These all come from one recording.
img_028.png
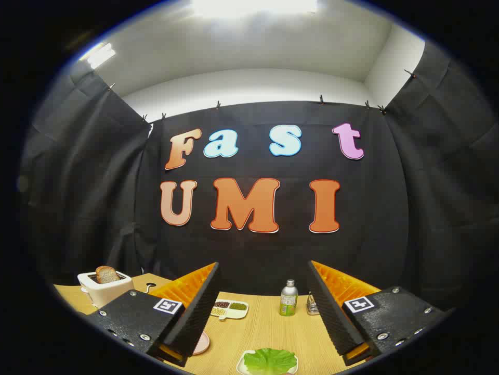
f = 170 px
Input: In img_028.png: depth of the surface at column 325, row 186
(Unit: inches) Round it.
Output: 33 in.
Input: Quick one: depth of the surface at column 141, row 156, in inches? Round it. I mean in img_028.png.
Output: 49 in.
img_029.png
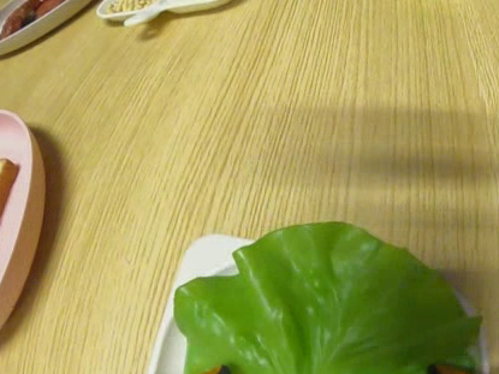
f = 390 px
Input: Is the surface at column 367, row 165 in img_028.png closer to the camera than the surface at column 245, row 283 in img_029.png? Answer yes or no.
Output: No.
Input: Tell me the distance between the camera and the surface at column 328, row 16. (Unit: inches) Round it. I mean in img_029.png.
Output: 11 in.
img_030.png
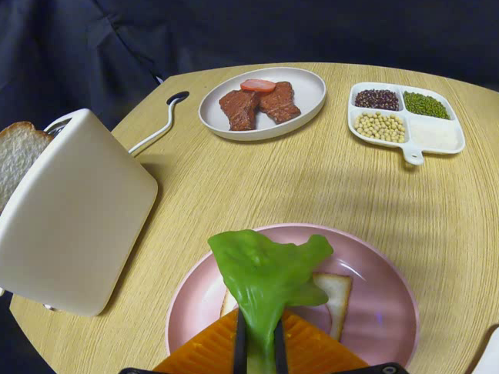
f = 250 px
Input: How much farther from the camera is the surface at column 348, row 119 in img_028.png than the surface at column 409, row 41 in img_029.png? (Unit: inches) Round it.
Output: 29 in.
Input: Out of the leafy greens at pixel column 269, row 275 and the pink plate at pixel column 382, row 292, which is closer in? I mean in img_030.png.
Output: The leafy greens.
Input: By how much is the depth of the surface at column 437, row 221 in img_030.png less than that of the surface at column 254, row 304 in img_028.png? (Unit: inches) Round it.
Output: 15 in.
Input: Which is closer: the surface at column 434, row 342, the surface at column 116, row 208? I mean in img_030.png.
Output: The surface at column 434, row 342.
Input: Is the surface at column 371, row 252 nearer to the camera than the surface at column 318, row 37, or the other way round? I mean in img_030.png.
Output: The surface at column 371, row 252.
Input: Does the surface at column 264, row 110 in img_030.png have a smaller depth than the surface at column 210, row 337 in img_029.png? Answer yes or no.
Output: No.
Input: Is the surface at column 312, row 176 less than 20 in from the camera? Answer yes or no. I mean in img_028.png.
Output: No.
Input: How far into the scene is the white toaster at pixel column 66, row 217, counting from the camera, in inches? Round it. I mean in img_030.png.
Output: 7 in.
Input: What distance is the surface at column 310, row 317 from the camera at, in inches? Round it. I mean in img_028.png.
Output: 16 in.
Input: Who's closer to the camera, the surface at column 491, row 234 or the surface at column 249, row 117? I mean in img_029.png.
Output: The surface at column 491, row 234.
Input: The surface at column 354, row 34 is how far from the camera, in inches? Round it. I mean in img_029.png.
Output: 10 in.
